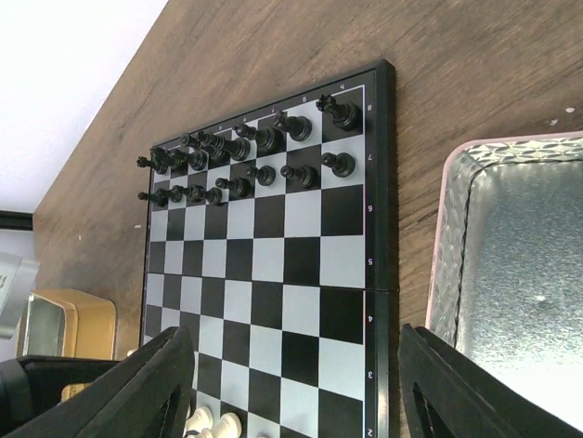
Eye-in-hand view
Find out if the spot at pixel (541, 122) is farther than 300 millimeters from the camera
Answer:
no
By how much does the camera's distance to the spot at pixel (127, 120) exceed its distance to the spot at pixel (219, 88) (millimeters)? Use a full sentence.
Answer:
The distance from the camera to the spot at pixel (127, 120) exceeds that to the spot at pixel (219, 88) by 130 millimeters.
Judge whether the spot at pixel (366, 375) lies more than 300 millimeters away from the camera.
Answer:
no
distance camera the spot at pixel (26, 351)
In millimeters, please. Use a full sentence.
Answer:
The depth of the spot at pixel (26, 351) is 523 millimeters.
The spot at pixel (571, 121) is how far from the camera (millimeters)? Use a full sentence.
Answer:
The spot at pixel (571, 121) lies at roughly 171 millimeters from the camera.
what's the real distance the spot at pixel (541, 140) to the spot at pixel (541, 122)
In millimeters, please. Use a full sentence.
Answer:
In the real scene, the spot at pixel (541, 140) and the spot at pixel (541, 122) are separated by 48 millimeters, point to point.
